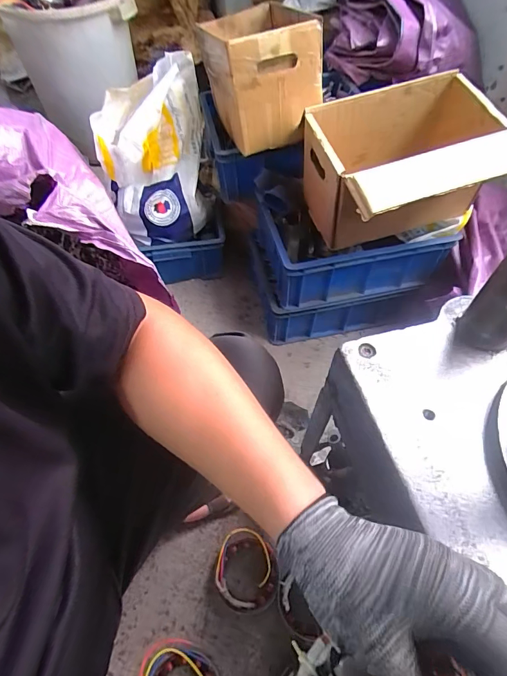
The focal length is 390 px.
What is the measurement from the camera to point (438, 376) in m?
0.473

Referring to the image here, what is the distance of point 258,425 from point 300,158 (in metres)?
0.719

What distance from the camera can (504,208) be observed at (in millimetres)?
922

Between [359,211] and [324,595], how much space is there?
556 millimetres

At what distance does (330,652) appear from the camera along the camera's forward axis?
262mm

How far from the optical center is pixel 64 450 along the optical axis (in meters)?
0.327

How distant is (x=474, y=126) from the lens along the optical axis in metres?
0.756

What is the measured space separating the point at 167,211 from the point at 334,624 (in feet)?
3.061

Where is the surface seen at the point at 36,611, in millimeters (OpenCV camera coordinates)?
(-157, 198, 281)

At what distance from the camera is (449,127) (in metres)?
0.771

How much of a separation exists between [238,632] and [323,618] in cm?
56.4

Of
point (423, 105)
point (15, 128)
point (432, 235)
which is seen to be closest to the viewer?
point (15, 128)

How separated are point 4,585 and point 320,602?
0.713 ft

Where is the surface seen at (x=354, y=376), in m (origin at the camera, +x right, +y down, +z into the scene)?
(0.123, 0.047, 0.472)

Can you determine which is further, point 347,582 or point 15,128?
point 15,128

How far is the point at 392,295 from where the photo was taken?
94.8 cm

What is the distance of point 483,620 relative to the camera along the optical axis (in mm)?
212

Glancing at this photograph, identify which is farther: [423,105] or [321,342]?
[321,342]

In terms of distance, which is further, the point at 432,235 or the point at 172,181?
the point at 172,181

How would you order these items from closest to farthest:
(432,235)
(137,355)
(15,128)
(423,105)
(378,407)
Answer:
(137,355) < (378,407) < (15,128) < (423,105) < (432,235)

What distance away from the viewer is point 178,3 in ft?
4.877

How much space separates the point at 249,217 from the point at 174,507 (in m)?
0.814

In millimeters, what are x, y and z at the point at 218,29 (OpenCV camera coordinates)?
(-81, -715, 899)
